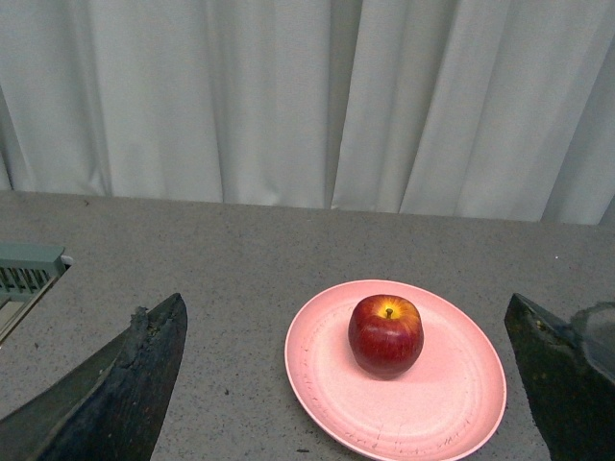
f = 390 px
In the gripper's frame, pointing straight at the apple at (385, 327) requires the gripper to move down.
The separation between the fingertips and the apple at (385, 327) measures 0.28 meters.
